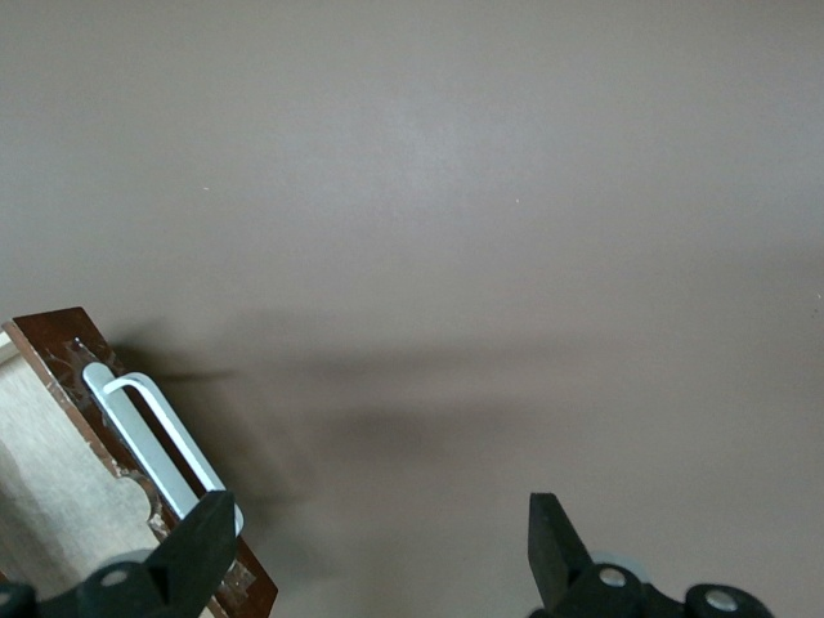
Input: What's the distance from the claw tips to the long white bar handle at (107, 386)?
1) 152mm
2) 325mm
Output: 2)
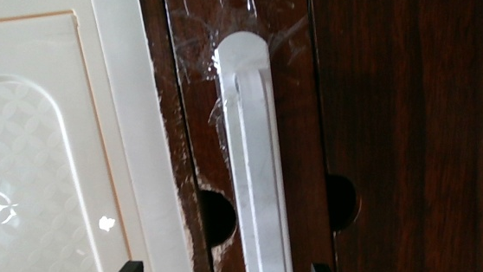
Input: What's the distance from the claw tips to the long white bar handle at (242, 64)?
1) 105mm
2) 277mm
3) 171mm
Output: 1)
